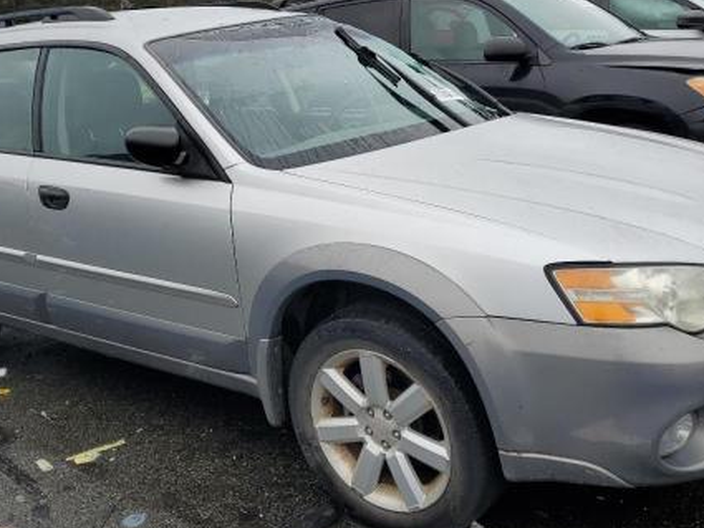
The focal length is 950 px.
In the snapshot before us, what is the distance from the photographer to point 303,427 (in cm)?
313

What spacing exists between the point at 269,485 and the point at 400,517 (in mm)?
650

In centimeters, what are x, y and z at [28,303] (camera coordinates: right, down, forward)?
(-141, 17, 410)

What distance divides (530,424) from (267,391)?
1019 millimetres

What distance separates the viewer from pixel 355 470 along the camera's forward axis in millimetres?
3018

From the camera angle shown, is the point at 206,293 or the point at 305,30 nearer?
the point at 206,293

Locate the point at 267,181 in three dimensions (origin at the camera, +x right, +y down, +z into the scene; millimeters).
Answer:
(-281, -275, 3152)

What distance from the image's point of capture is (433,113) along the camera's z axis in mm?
3851

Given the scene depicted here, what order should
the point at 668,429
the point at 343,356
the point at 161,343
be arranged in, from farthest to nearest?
the point at 161,343 > the point at 343,356 > the point at 668,429

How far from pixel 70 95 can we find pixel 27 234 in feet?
1.99

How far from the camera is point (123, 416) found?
4137mm

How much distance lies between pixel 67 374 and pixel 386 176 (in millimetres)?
2414

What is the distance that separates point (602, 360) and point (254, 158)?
56.0 inches

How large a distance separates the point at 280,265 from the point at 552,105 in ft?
12.1

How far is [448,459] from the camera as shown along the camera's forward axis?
2777 millimetres

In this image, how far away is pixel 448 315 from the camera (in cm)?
263

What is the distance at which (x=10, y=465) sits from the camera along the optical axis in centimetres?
374

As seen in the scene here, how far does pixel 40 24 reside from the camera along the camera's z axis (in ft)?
14.2

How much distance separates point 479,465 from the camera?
2727mm

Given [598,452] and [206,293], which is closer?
[598,452]

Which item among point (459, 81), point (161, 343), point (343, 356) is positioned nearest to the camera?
point (343, 356)

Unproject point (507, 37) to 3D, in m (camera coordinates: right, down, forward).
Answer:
(1.04, -1.51, 6.35)

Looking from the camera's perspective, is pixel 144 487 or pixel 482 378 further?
pixel 144 487
